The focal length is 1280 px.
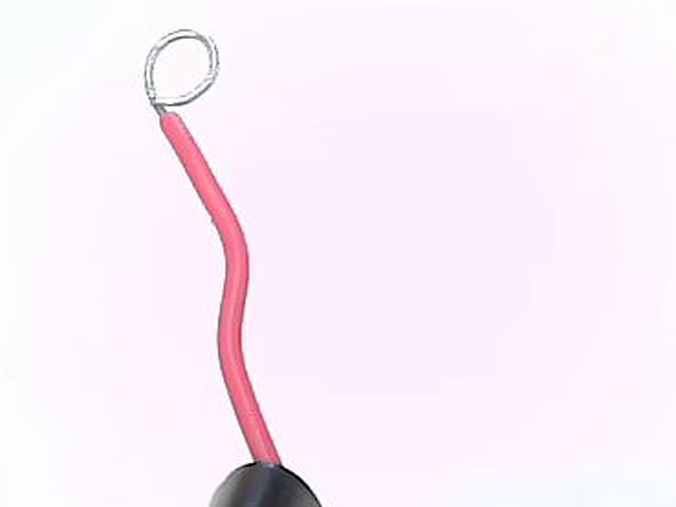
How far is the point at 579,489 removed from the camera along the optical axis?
23.8 centimetres

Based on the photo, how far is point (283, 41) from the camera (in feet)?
0.95

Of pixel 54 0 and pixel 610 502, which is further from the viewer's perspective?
pixel 54 0

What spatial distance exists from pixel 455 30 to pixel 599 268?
6.7 cm

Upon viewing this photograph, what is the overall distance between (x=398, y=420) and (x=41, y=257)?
0.286 feet

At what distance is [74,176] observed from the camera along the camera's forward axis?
0.28m

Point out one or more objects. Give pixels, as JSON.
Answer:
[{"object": "ring terminal", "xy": [180, 70]}]

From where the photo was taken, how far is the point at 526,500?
238mm

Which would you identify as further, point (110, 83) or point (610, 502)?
point (110, 83)

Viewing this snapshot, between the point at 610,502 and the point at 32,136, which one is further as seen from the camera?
the point at 32,136

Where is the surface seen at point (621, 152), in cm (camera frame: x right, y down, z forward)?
(6.1, -2.2, 26.7)

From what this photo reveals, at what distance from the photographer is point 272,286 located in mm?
263

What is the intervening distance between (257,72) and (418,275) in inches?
2.47

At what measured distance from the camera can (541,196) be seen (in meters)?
0.27

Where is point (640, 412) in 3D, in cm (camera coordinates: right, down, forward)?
(5.9, 3.2, 24.3)

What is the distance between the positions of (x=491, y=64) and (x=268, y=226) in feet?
0.20

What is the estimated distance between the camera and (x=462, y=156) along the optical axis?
271 mm

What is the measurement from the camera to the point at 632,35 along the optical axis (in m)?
0.28
